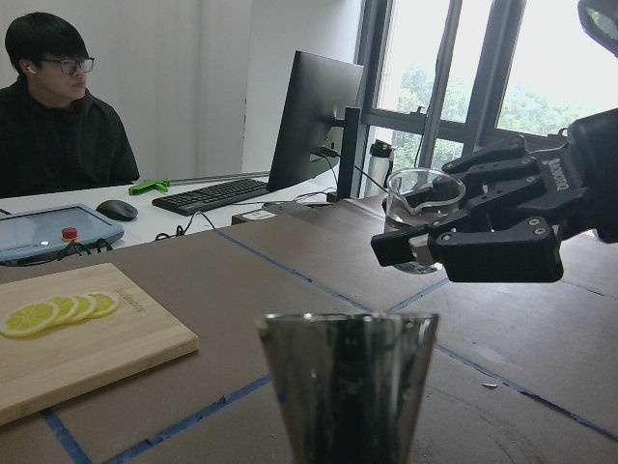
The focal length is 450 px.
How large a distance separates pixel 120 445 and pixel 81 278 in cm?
29.1

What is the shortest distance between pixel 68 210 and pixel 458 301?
920 millimetres

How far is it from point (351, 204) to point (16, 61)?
3.575ft

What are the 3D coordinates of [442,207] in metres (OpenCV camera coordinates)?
(0.077, -0.016, 0.259)

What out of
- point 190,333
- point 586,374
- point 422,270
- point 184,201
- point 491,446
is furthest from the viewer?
point 184,201

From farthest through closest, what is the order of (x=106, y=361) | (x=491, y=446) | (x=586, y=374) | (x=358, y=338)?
(x=586, y=374) → (x=106, y=361) → (x=491, y=446) → (x=358, y=338)

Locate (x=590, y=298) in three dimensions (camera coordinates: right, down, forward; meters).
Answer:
(0.487, 0.110, 0.775)

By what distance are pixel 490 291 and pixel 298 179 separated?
588 mm

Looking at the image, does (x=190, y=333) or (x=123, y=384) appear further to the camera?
(x=190, y=333)

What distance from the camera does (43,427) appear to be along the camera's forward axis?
1.258 feet

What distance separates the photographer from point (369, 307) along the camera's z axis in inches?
25.65

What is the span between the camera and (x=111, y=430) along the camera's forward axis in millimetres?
390

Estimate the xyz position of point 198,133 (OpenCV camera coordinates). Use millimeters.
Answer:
(-664, -601, 2686)

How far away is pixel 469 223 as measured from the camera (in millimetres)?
251

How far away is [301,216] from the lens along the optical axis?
3.357 feet

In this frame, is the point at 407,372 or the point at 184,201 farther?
the point at 184,201

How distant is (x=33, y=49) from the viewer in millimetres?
1308

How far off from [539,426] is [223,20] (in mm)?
2440

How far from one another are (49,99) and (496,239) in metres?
1.560

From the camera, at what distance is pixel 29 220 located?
3.308ft

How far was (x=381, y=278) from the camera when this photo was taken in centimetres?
75.0

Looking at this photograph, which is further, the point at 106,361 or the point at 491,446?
the point at 106,361

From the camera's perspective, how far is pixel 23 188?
1461 mm
